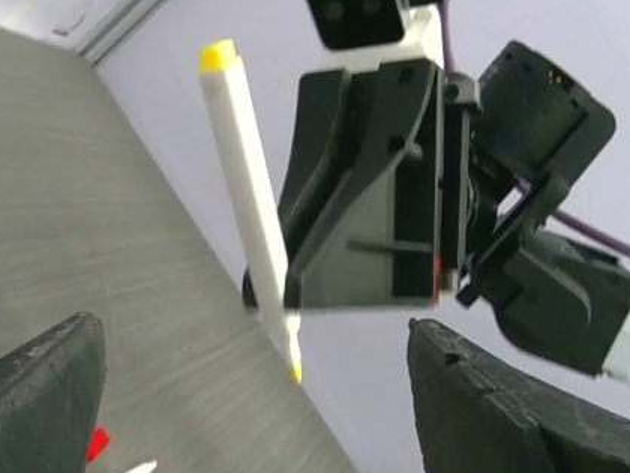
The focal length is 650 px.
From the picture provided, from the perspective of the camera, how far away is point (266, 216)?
0.198 m

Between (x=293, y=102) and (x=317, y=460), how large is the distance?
0.408 m

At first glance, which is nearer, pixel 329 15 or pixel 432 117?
pixel 432 117

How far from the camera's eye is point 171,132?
2.683 feet

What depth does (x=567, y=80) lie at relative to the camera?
327 mm

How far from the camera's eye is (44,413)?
102 millimetres

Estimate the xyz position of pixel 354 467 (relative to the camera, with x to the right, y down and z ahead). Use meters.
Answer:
(0.045, 0.273, 0.763)

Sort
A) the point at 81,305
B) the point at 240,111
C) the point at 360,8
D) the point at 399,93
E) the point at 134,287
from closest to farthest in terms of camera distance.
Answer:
the point at 240,111 < the point at 399,93 < the point at 360,8 < the point at 81,305 < the point at 134,287

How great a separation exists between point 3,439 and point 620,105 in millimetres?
718

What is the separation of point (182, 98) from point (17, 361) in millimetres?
745

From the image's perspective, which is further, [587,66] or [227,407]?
[587,66]

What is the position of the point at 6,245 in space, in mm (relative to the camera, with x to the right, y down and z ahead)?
(-232, 7, 469)

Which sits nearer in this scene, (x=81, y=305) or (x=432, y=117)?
(x=432, y=117)

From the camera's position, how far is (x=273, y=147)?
78.7cm

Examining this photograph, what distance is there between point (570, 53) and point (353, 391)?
0.438 meters

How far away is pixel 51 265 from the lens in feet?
1.633

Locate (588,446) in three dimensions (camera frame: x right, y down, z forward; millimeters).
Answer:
(30, 23, 73)

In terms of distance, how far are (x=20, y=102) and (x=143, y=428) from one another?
1.129 ft

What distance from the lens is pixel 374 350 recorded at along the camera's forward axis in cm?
75.8

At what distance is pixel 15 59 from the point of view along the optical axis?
0.655 meters

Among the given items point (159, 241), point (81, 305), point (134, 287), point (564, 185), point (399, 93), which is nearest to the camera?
point (399, 93)

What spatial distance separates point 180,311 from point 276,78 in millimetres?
317

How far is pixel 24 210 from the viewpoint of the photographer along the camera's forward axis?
514 mm
